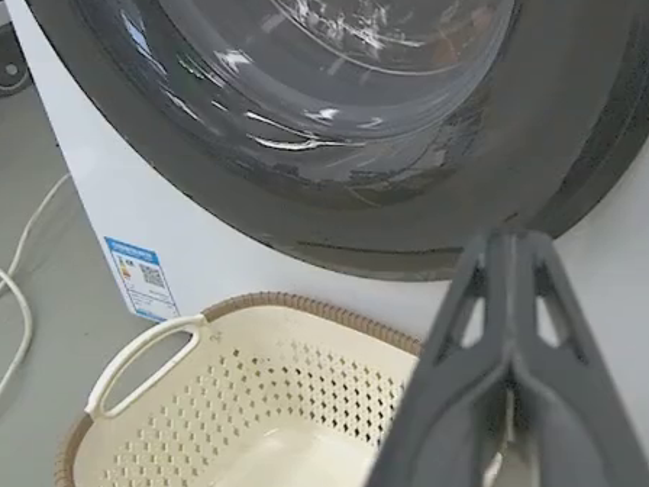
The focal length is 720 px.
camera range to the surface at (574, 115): 369 millimetres
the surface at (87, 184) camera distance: 754 millimetres
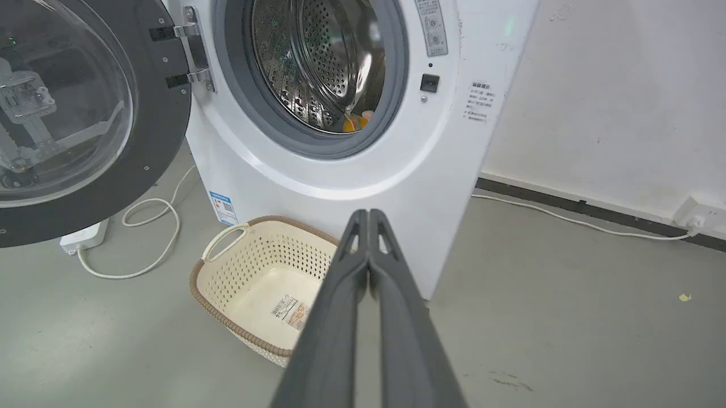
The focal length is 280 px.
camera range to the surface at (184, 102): 498 millimetres
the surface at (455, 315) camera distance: 640 millimetres
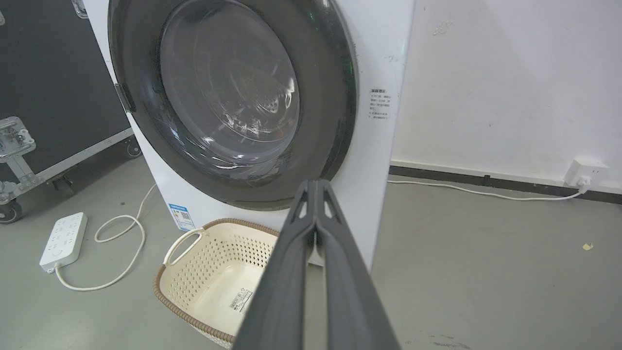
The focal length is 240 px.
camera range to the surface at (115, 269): 695 millimetres
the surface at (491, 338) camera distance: 502 millimetres
